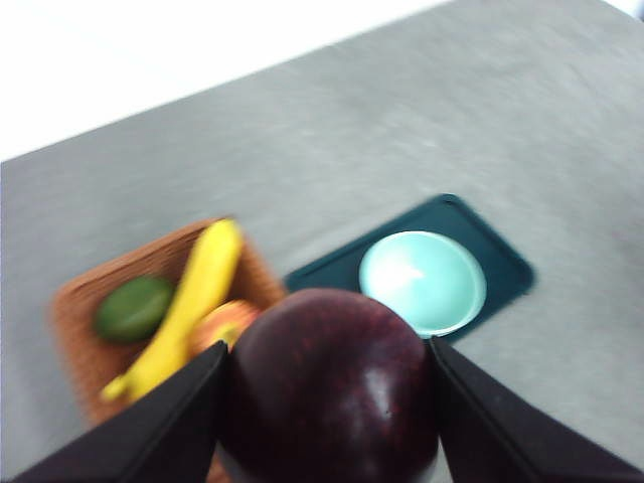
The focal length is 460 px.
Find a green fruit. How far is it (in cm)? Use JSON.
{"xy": [134, 308], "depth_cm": 43.7}
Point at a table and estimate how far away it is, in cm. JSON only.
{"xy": [564, 132], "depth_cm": 69.4}
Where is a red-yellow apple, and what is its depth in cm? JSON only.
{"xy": [223, 324], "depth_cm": 41.1}
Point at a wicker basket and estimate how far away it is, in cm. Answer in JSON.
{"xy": [76, 313], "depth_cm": 44.3}
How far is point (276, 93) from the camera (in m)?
0.720
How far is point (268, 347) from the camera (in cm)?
10.1
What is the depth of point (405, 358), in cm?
10.1
